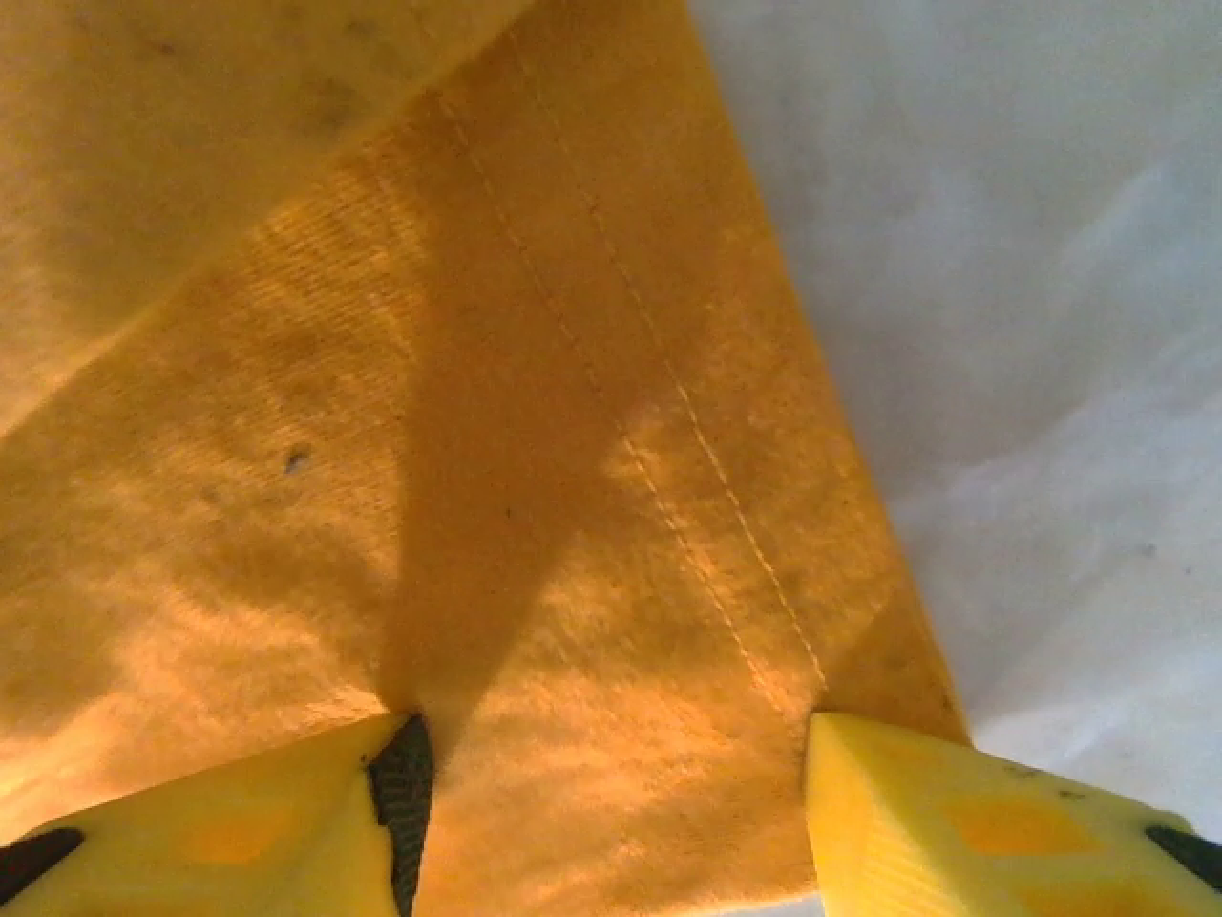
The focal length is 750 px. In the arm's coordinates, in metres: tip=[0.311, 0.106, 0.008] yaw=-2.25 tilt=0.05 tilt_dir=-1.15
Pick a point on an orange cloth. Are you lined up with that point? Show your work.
Orange cloth: at (482, 449)
Where the gripper would land: (616, 746)
Offset right in the image ≈ -0.014 m
Offset up in the image ≈ 0.040 m
Image right, in the arm's axes = (cos(yaw), sin(yaw)) = (cos(-2.25), sin(-2.25)) = (-0.628, -0.778)
Image up, in the arm's axes = (-sin(yaw), cos(yaw)) = (0.778, -0.628)
Move = offset right × image right + offset up × image up = -0.014 × (-0.628, -0.778) + 0.040 × (0.778, -0.628) = (0.040, -0.014) m
New position = tip + move = (0.311, 0.106) + (0.040, -0.014) = (0.351, 0.092) m
Length of the move = √(0.040² + (-0.014)²) = 0.042 m
Lined up (within 0.02 m)? 0.042 ≥ 0.02, so no
